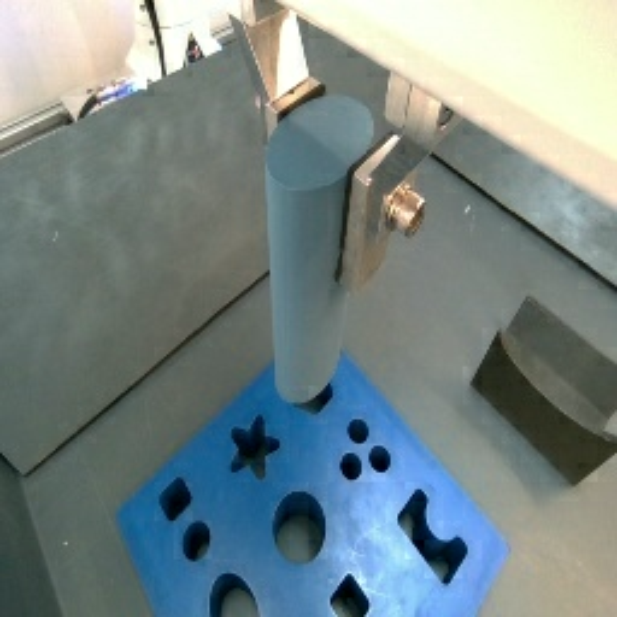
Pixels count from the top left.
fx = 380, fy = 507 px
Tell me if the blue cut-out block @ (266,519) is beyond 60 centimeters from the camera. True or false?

false

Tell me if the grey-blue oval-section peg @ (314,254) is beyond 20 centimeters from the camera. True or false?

false

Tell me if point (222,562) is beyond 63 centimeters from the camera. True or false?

false

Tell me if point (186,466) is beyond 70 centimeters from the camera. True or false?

false

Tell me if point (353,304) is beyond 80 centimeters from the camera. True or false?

false

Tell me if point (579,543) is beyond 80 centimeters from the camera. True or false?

false

